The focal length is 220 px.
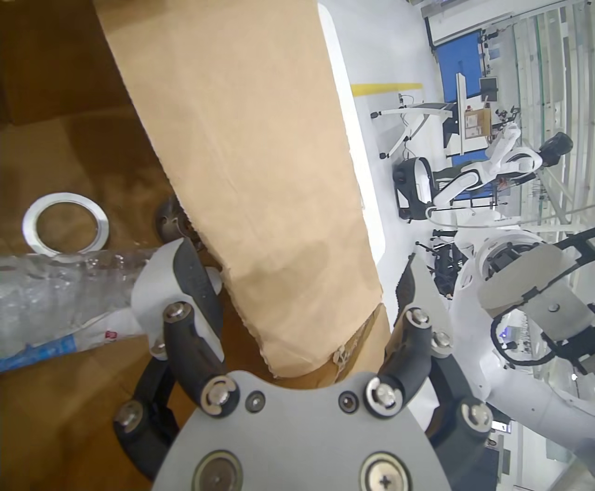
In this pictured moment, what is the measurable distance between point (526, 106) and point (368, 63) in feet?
16.919

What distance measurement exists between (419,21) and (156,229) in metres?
5.966

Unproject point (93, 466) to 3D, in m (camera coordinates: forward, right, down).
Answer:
(0.138, -0.149, 0.157)

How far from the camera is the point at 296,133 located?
13.1 centimetres

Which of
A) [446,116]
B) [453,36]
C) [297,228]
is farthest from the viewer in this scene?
[453,36]

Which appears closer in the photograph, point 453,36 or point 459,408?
point 459,408

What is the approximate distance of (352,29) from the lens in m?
1.874

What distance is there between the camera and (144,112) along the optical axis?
0.090m

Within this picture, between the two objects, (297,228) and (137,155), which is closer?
(297,228)

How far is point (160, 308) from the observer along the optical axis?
75 millimetres

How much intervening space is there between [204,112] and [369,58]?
9.098ft

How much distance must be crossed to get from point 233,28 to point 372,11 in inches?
131.48

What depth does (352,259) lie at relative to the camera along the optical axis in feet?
0.554

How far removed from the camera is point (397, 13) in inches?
113.23

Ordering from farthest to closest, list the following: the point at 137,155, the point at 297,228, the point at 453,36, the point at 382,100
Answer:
the point at 453,36 > the point at 382,100 > the point at 137,155 > the point at 297,228

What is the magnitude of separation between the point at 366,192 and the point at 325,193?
45.1 centimetres

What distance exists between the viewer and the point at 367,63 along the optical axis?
2.072 meters

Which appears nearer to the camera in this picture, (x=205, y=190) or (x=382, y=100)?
(x=205, y=190)

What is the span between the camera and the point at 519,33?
12.837 feet

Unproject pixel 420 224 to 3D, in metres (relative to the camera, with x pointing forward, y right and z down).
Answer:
(3.454, 1.846, -0.324)

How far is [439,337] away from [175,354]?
0.088 m

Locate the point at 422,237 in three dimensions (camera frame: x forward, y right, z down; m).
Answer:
(3.549, 1.919, -0.131)

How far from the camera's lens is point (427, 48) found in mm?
4251
